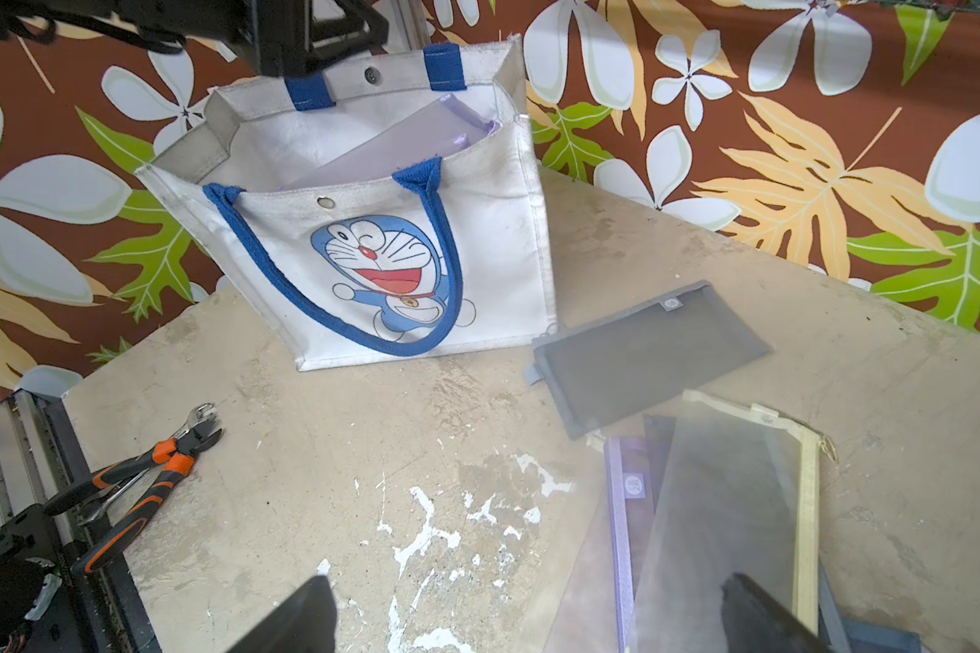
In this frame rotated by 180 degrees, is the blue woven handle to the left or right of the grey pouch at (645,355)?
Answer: right
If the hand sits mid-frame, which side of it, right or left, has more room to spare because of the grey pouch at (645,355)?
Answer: left
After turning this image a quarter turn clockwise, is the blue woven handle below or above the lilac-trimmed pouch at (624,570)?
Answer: above
